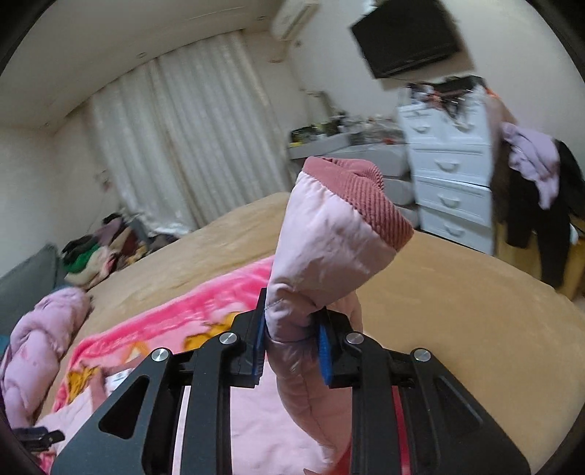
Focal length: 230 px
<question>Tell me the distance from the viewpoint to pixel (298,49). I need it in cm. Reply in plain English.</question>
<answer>The z-distance from the camera to pixel (298,49) is 190.9 centimetres.</answer>
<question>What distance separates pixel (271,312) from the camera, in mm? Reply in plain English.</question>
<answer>From the viewpoint of this photo, pixel (271,312) is 91 millimetres away.</answer>
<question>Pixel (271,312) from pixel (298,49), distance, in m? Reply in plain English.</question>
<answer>The real-world distance between pixel (271,312) and pixel (298,49) is approximately 2.888 metres.</answer>
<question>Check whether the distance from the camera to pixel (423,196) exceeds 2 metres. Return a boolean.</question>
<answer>false</answer>
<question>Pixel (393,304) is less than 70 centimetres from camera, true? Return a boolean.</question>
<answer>true</answer>
